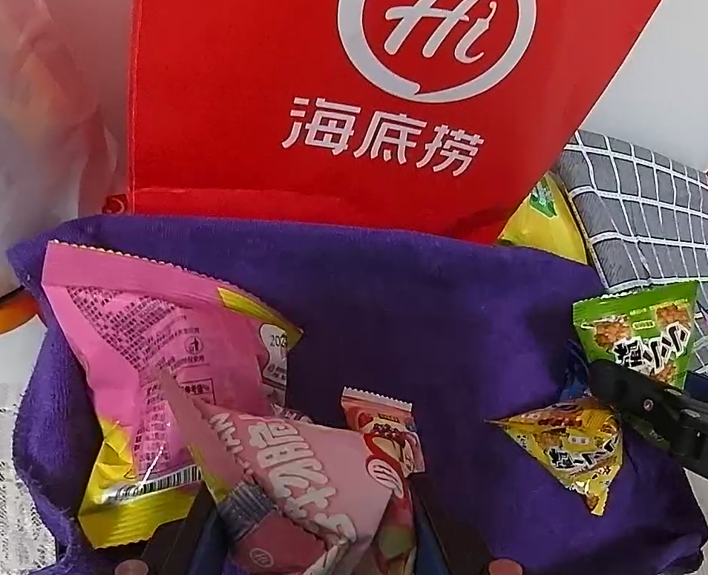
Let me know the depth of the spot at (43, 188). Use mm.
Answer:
Approx. 161 millimetres.
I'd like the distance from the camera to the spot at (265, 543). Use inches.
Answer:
Approx. 3.4 inches.
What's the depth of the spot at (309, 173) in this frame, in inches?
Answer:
Approx. 8.2 inches.
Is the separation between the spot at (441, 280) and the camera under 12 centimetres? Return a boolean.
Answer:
False
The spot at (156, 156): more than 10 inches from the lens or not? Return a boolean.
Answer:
False
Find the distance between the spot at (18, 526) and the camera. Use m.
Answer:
Approx. 0.118 metres.
